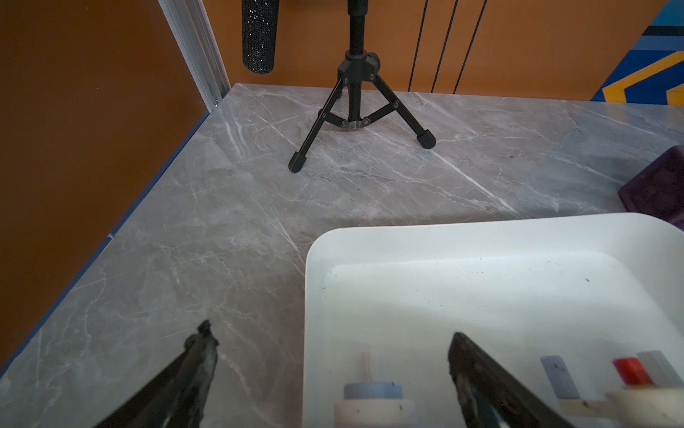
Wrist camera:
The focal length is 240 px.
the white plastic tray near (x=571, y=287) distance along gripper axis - 79 millimetres
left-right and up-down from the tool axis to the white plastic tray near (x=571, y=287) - right by 185 millimetres; down by 47 millimetres
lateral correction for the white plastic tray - right by 185 millimetres
